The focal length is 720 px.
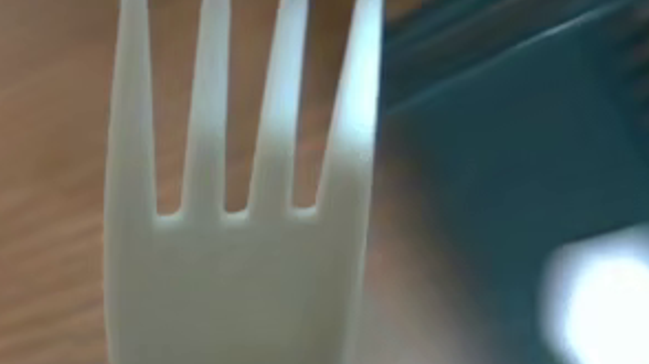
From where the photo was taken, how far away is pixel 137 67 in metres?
0.32

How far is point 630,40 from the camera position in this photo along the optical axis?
0.32 metres

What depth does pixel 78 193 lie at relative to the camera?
1.035ft

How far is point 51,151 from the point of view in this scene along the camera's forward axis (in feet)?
1.04

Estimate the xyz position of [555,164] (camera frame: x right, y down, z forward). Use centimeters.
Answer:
(9.4, -0.6, 31.8)

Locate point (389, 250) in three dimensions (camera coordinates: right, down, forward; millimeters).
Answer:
(27, 30, 316)

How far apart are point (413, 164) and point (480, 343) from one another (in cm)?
8.2

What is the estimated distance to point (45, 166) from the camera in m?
0.32

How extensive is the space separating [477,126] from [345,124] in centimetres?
5.5

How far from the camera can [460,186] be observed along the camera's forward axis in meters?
0.32

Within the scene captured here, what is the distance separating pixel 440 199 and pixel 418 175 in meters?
0.01

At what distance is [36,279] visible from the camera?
0.31 metres

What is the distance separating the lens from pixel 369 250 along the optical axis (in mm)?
316

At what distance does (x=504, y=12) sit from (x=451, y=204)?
82 millimetres

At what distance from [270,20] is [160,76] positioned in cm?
5.4

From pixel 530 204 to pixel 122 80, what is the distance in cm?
18.4

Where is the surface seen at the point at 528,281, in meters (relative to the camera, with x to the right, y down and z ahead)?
(0.085, 0.043, 0.316)

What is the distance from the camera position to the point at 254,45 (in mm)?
321
